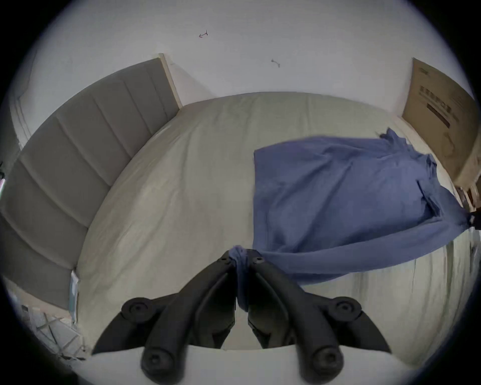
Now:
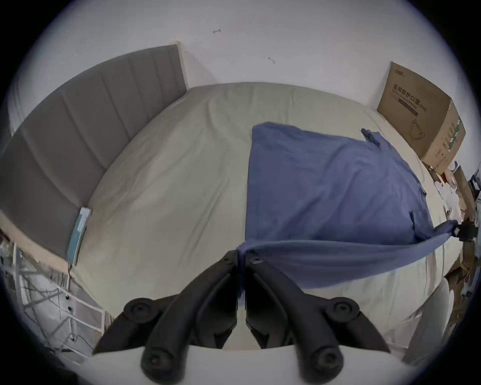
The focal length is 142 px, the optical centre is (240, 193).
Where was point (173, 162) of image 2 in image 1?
[136, 248]
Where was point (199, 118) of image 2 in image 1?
[175, 163]
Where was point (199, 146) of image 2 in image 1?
[164, 225]
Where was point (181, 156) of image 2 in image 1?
[144, 239]
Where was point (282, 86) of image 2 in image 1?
[291, 94]
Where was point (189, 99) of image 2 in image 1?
[175, 125]
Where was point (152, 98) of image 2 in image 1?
[131, 130]
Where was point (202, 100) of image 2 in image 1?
[188, 126]
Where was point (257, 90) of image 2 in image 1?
[259, 104]
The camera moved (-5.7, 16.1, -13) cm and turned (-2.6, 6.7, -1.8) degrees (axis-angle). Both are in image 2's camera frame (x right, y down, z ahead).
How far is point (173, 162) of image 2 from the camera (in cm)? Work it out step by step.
In image 1: (136, 248)
Lens distortion: too large to triangulate
Depth ≈ 31.5 cm
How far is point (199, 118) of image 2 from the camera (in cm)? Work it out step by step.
In image 1: (175, 163)
Lens distortion: too large to triangulate
Depth ≈ 43.8 cm
